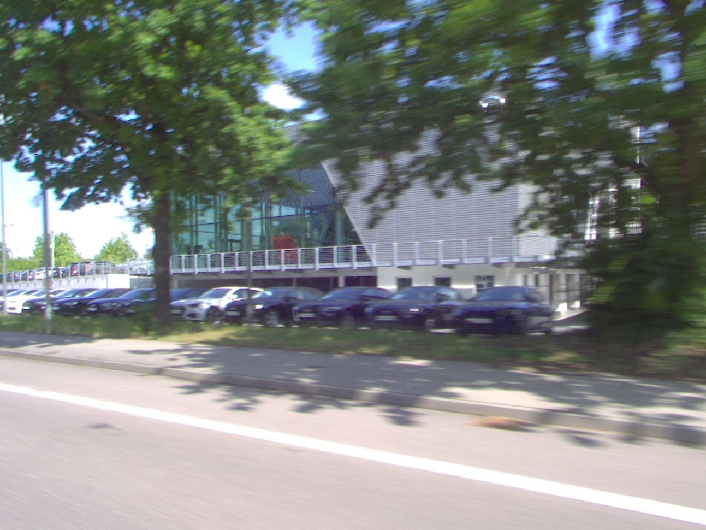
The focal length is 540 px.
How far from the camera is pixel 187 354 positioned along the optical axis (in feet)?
35.4

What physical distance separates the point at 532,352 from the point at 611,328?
141cm

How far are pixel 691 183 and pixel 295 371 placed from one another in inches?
282

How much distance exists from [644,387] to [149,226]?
13169 millimetres

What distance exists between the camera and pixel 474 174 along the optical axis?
7.21 metres

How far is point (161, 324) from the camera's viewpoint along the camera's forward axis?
1498 centimetres

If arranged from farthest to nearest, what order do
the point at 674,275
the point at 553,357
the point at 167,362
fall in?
the point at 167,362 → the point at 553,357 → the point at 674,275

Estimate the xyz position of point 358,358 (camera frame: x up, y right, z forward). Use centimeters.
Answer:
(-163, 10, 972)

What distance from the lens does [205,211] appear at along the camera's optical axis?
13320mm

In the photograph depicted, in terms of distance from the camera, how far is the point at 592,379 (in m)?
7.51

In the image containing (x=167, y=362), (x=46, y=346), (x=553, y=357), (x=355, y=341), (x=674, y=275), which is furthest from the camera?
(x=46, y=346)

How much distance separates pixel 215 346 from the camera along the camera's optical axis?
1197 centimetres

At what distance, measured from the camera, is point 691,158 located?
848 cm

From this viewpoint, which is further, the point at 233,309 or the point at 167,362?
the point at 233,309

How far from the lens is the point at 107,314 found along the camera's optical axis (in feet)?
61.7

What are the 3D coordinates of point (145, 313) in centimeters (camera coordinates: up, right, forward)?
(-127, -560, 1459)

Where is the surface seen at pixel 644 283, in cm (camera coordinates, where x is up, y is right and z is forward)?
(-28, 466, 846)

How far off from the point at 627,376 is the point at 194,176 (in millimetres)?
11226

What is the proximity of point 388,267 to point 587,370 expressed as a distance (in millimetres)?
24635

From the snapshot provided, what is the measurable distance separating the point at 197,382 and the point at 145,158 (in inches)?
300

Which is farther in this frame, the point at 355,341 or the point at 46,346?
the point at 46,346

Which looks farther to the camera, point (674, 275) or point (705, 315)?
point (674, 275)

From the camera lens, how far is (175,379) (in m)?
9.06
